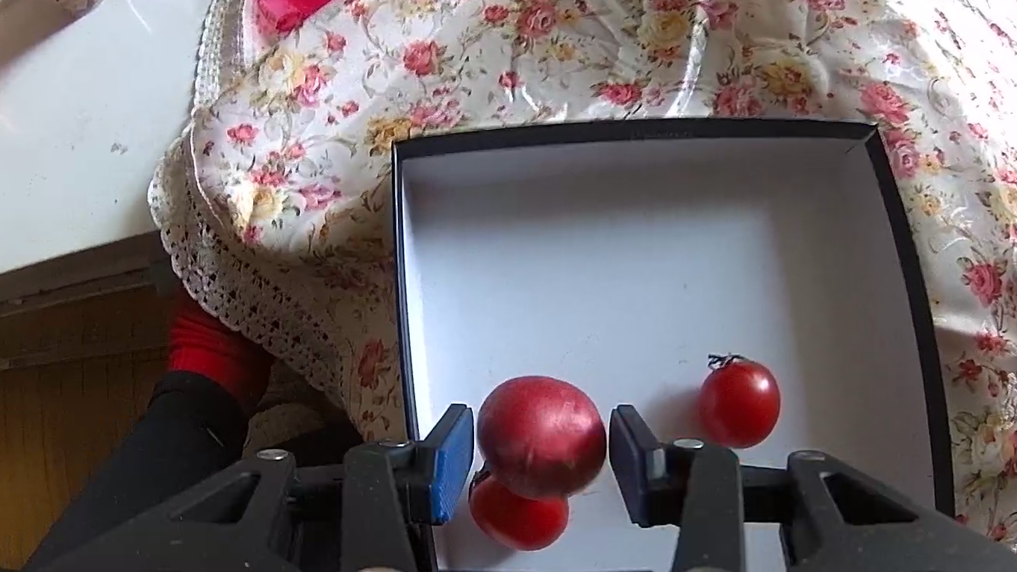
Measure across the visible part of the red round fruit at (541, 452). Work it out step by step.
Real span: about 3.1 cm
Opposite edges: (541, 376), (541, 498)
Span in pixels = 498 - 376 = 122 px
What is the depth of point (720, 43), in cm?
29.1
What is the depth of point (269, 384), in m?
0.330
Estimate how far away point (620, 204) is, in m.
0.239
